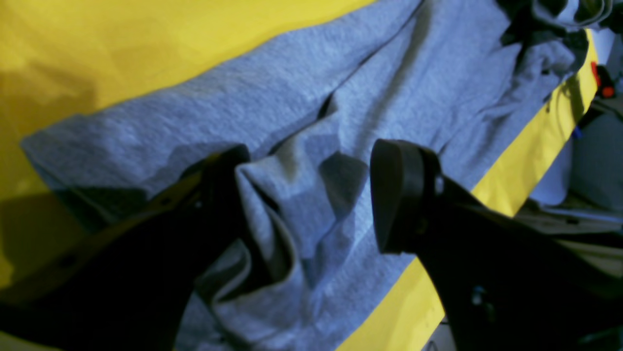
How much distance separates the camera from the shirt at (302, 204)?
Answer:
Approx. 12.0 cm.
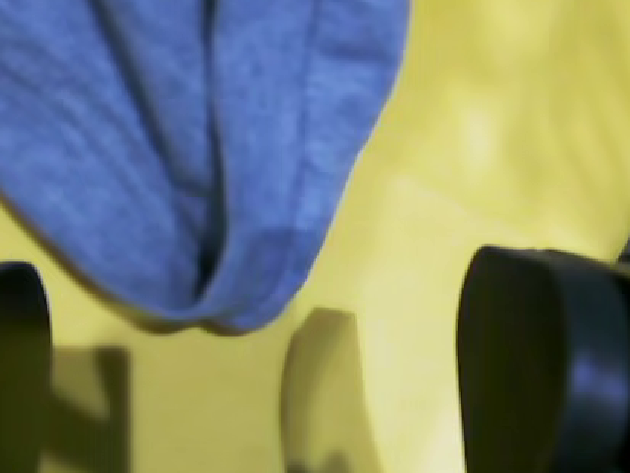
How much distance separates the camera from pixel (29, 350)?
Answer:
Approx. 10.4 cm.
